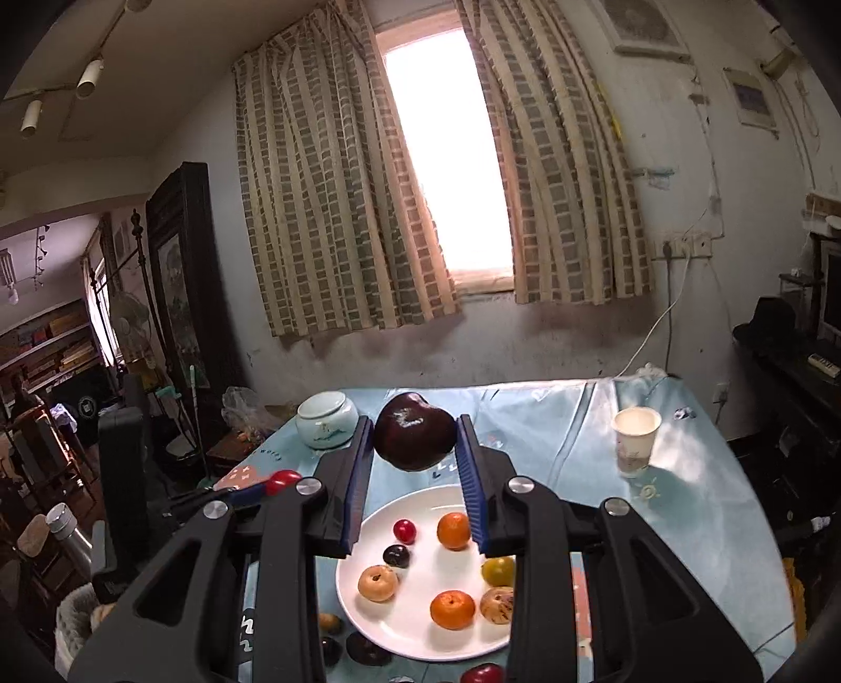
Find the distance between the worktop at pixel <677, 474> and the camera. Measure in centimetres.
Maybe 31 centimetres.
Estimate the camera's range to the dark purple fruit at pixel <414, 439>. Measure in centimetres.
Somewhere near 11 centimetres.
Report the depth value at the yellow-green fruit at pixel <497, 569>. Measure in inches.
Looks like 10 inches.
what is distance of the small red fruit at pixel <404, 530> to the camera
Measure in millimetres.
I'd say 358 millimetres.
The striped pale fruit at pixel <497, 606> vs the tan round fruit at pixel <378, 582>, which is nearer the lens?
Pretty sure it's the striped pale fruit.
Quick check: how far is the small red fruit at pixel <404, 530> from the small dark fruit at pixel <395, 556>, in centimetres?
approx 4 centimetres
